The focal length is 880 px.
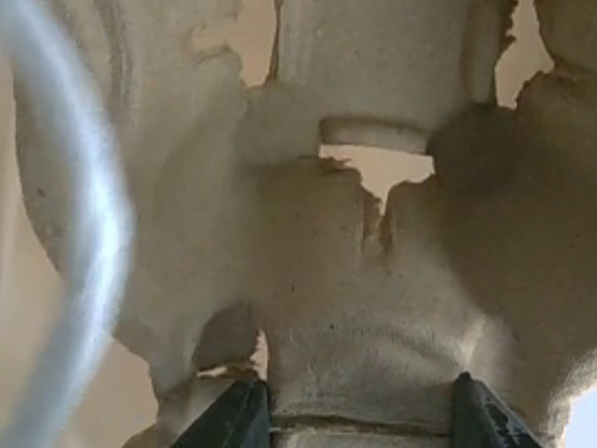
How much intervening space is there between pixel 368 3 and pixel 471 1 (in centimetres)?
1.7

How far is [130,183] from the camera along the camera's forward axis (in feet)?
0.44

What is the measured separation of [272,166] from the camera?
0.16m

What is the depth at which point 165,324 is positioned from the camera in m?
0.14

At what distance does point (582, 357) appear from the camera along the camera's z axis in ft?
0.44

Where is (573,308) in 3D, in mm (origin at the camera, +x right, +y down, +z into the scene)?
(44, 14, 138)

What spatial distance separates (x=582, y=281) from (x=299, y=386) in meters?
0.05

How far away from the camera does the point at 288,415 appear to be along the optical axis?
13.8 centimetres

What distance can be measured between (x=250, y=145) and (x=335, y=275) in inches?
1.10

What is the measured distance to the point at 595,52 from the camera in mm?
134

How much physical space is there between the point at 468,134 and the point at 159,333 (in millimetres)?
64

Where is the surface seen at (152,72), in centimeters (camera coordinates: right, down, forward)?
(-2.1, -2.2, 13.0)

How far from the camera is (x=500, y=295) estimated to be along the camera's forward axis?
14.7 cm

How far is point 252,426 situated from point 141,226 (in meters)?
0.04

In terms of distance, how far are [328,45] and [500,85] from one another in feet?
0.10

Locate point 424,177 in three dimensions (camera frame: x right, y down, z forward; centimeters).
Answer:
(2.3, -0.8, 16.0)

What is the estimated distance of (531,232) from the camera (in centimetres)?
14.8

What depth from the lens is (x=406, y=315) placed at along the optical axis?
0.467 ft
